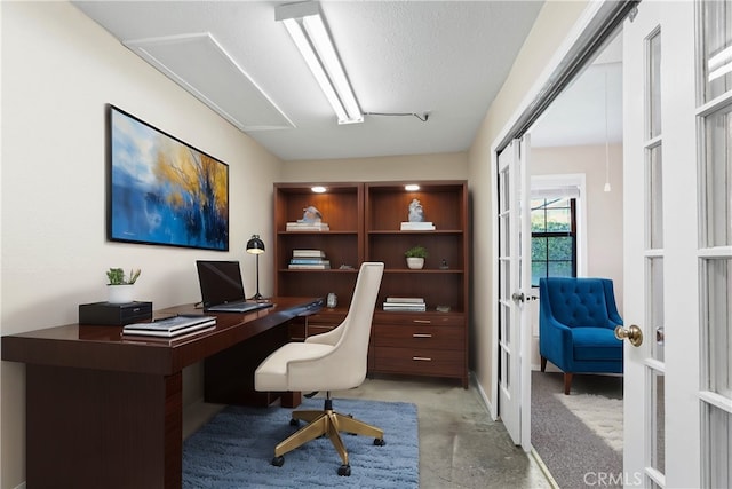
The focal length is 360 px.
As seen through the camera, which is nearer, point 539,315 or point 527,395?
point 527,395

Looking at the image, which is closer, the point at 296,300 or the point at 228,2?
the point at 228,2

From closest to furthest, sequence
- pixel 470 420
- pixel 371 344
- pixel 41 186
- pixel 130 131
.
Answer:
pixel 41 186, pixel 130 131, pixel 470 420, pixel 371 344

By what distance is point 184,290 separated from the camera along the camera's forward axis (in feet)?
8.46

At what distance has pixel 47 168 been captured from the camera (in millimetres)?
1629

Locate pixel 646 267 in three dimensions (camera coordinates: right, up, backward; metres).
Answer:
(0.80, -0.07, -1.03)

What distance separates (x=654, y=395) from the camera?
1.02 m

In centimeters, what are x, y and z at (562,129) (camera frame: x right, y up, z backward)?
(186, 108, -343)

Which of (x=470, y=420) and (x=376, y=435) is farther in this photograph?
(x=470, y=420)

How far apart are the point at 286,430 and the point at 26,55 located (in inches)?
95.4

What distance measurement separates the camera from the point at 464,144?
12.2ft

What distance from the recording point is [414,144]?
3.70 metres

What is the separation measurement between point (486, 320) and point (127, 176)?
107 inches

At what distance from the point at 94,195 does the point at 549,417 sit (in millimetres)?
3244

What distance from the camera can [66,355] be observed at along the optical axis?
1.40m

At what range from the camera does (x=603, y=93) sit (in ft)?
8.89

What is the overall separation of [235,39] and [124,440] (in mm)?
1972

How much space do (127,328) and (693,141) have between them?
199cm

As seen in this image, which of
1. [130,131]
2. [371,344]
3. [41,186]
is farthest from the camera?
[371,344]

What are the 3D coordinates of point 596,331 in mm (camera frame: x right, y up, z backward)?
(2088, -788, -3279)

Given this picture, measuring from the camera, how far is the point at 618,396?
3039mm

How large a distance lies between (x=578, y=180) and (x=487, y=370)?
7.68 ft

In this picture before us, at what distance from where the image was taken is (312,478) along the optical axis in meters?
1.90
